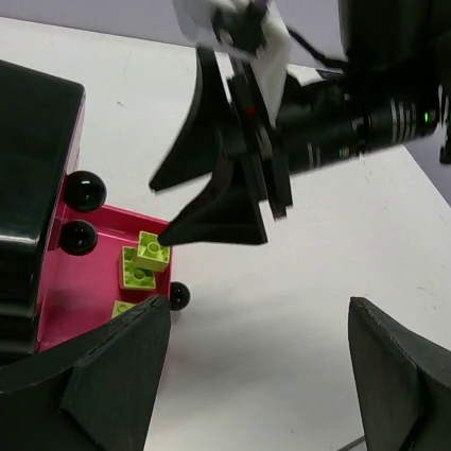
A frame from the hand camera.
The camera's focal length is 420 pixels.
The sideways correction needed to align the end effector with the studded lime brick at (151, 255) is 11.6 centimetres to the left.
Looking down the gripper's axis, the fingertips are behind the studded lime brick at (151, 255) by 18.2 centimetres.
